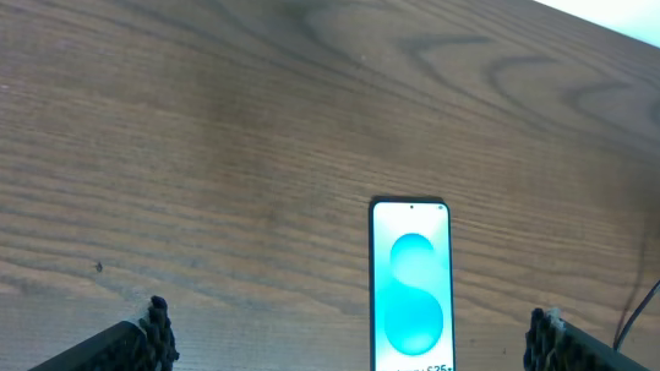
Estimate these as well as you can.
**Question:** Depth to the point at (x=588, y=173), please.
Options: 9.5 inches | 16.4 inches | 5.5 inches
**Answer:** 16.4 inches

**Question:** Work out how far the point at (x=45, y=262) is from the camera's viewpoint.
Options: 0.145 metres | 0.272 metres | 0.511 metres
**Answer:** 0.272 metres

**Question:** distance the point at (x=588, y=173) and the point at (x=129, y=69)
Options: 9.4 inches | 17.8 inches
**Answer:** 17.8 inches

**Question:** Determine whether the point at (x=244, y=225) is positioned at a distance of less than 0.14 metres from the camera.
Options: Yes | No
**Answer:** No

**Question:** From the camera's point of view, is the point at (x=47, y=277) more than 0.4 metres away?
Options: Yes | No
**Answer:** No

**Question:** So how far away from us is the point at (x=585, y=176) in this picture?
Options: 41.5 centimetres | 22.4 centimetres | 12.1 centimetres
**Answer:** 41.5 centimetres

